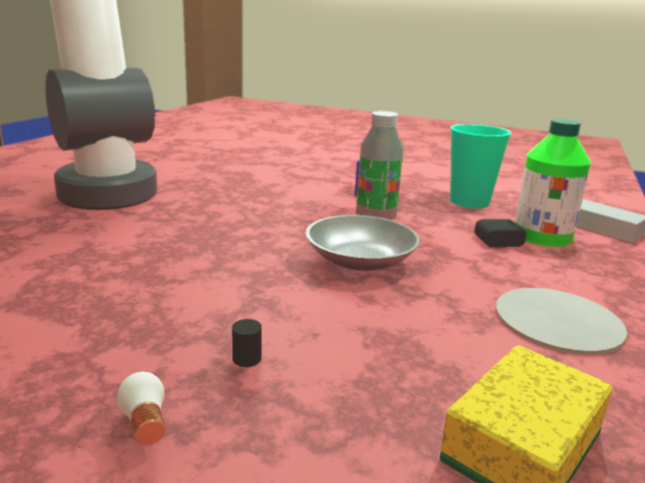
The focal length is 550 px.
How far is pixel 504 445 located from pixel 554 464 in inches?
0.95

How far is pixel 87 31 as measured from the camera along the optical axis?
2.028 feet

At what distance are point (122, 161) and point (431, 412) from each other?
0.494 metres

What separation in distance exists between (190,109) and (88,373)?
1048 millimetres

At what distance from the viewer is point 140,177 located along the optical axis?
2.219 feet

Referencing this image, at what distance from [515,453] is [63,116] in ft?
1.879

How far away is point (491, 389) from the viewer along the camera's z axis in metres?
0.322

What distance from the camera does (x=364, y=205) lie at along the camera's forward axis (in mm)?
670

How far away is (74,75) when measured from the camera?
621mm

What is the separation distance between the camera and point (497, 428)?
29.2 cm

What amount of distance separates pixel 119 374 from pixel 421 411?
20.1 cm

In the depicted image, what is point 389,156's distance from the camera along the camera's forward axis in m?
0.640

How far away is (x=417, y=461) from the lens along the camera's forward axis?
317 millimetres

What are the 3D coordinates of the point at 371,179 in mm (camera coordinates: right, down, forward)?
(57, -73, 654)

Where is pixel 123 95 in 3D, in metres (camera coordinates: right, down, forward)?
(-0.233, -0.171, 0.640)

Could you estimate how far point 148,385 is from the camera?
0.327 metres

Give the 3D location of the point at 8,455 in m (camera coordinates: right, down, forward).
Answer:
(-0.172, 0.117, 0.305)
